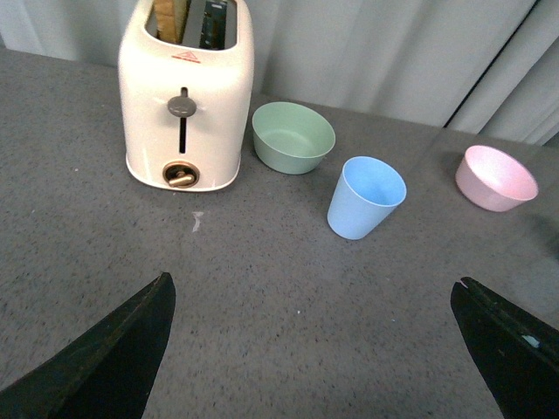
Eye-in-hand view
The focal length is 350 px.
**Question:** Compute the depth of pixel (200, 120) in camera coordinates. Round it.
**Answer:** 33 cm.

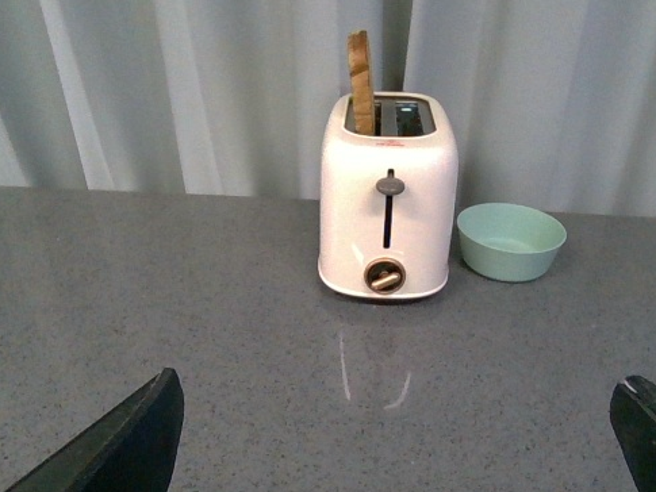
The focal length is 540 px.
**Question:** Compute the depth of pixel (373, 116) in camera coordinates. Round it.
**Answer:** 58 cm.

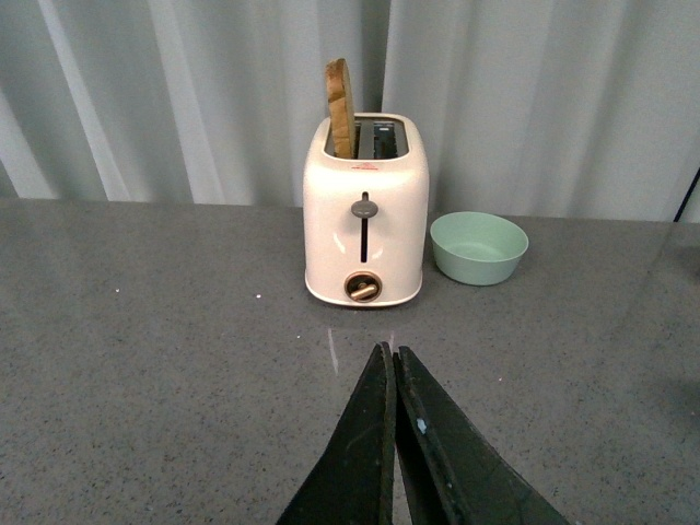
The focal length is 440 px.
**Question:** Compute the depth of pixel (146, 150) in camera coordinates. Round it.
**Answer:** 69 cm.

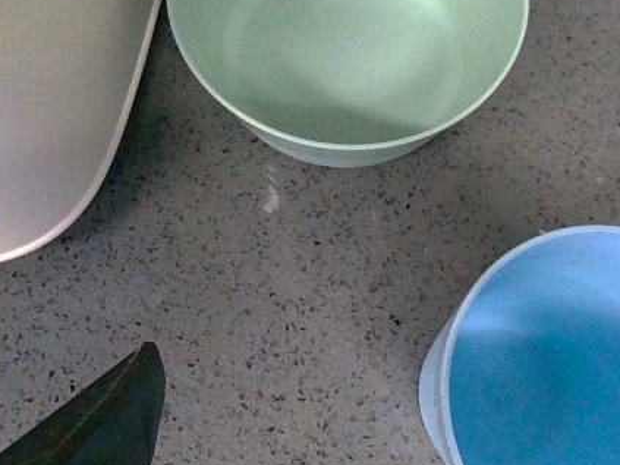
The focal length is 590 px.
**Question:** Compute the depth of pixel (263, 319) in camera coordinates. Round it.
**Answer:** 21 cm.

